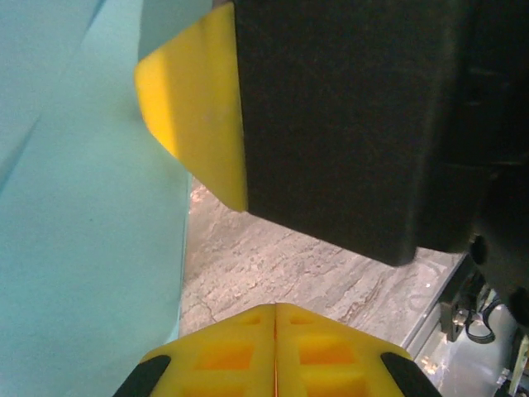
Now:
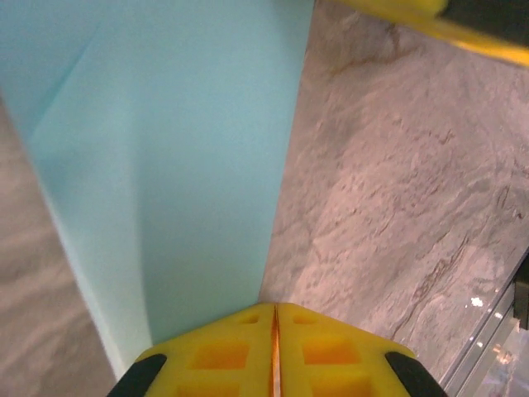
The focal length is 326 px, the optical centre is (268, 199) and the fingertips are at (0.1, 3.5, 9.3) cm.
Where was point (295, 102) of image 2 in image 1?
[187, 215]
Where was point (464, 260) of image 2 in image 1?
[380, 297]
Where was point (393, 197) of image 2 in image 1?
[296, 265]
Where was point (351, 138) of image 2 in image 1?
[246, 229]
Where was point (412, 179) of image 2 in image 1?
[315, 246]
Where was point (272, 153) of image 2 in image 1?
[167, 259]
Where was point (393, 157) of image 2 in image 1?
[292, 234]
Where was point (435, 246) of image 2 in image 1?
[346, 293]
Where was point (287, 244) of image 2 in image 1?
[188, 324]
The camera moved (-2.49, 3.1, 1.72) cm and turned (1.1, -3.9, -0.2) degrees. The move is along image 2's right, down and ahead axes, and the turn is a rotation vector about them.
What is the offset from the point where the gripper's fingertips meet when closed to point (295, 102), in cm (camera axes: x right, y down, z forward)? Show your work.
In image 1: (187, 215)
Lens distortion: small
Without the rotation = (187, 215) rotated by (-1.1, 3.9, 0.2) degrees = (210, 221)
Shift in y = 221 - 102 = 119 px
Pixels from centre = 221 - 199 = 22 px
Depth = (focal length * move down - pixels from centre * move ahead) / shift = (326 * 3.1 - 22 * 1.72) / 119 = (1010.6 - 37.84) / 119 = 972.76 / 119 = 8.2 cm
Right of the camera = (x - centre x) * depth / focal length = (295 - 268) * 8.2 / 326 = 0.7 cm
Down from the camera = (y - centre y) * depth / focal length = (102 - 199) * 8.2 / 326 = -2.4 cm
From the fingertips = (right, down, depth) - fingertips = (0.7, -2.4, 8.2) - (0.1, 3.5, 9.3) = (0.6, -5.9, -1.1) cm
Would the fingertips close on that exact spot? no
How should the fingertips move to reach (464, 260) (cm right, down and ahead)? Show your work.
In image 1: (380, 297)
Lens distortion: small
Without the rotation = (380, 297) rotated by (-1.1, 3.9, 0.2) degrees = (406, 307)
Shift in x = 406 - 464 = -58 px
Pixels from centre = 406 - 268 = 138 px
Depth = (focal length * move right - pixels from centre * move ahead) / shift = (326 * (-2.49) - 138 * 1.72) / (-58) = (-811.74 - 237.36) / (-58) = -1049.1 / (-58) = 18.1 cm
Right of the camera ≈ 11.0 cm
Down from the camera ≈ 3.5 cm
From the fingertips = (right, down, depth) - fingertips = (11.0, 3.5, 18.1) - (0.1, 3.5, 9.3) = (10.9, 0.0, 8.8) cm
Would the fingertips close on that exact spot? no
